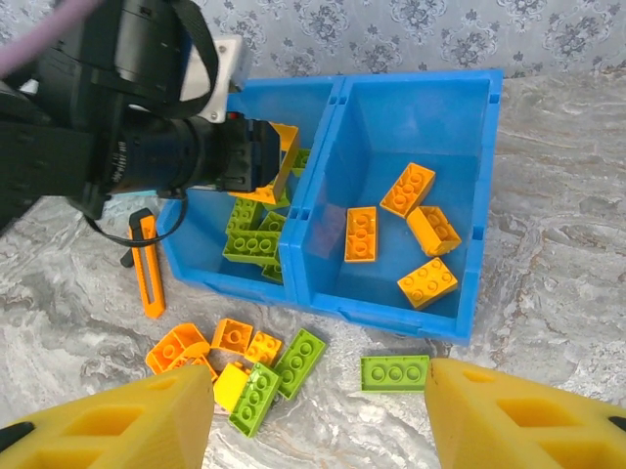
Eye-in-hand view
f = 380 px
### Nearest to the fingers out of the bright blue open-top plastic bin at (368, 126) and the green brick at (383, 373)?
closer: the green brick

### Give the horizontal offset in the image from the fingertips to the green lego at (303, 354). In millimetres, please.
Probably 11 mm to the left.

### How far to go forward till I'm level with the green lego at (303, 354)? In millimetres, please.
The green lego at (303, 354) is 226 mm ahead.

